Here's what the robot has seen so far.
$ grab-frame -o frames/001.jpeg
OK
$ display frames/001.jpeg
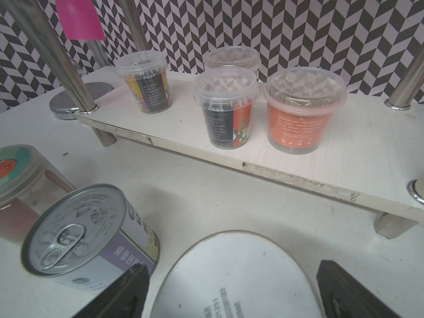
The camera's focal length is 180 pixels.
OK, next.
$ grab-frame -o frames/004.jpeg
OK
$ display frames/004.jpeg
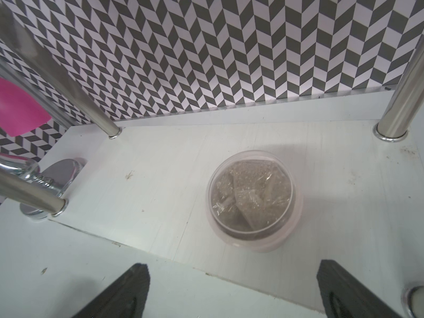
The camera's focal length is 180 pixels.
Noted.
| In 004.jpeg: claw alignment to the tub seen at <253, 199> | Right: 19 mm, then up: 5 mm |
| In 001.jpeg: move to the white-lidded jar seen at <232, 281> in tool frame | Right: 1 mm, then down: 4 mm, then back: 4 mm |
